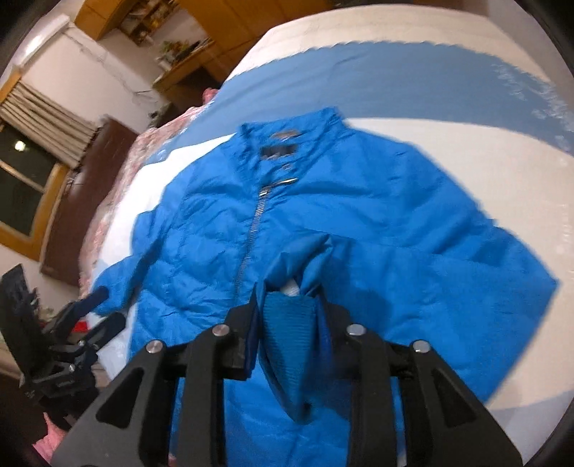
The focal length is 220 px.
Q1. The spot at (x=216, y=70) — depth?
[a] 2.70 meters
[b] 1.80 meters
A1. [b] 1.80 meters

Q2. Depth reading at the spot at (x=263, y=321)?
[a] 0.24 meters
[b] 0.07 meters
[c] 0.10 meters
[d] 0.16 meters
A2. [c] 0.10 meters

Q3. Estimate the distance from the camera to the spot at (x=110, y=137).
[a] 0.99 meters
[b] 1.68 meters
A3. [b] 1.68 meters

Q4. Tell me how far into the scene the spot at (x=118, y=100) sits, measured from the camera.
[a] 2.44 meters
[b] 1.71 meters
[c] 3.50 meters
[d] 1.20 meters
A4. [b] 1.71 meters

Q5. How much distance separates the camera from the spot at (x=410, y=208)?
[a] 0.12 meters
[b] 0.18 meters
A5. [b] 0.18 meters

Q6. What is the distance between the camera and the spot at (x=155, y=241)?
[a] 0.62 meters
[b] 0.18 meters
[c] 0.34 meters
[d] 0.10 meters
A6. [c] 0.34 meters

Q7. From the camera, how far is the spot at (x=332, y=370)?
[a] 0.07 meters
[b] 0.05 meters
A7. [a] 0.07 meters

